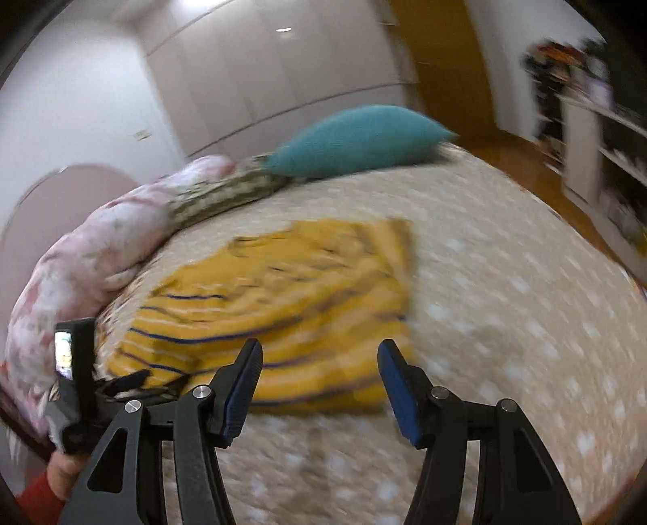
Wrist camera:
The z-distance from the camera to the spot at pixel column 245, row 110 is 1733 millimetres.
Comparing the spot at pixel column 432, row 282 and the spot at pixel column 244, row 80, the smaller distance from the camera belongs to the spot at pixel column 432, row 282.
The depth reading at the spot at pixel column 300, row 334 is 203 millimetres.
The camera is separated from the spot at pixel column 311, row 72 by 1493 millimetres.
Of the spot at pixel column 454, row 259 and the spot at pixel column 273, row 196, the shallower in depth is the spot at pixel column 454, row 259.
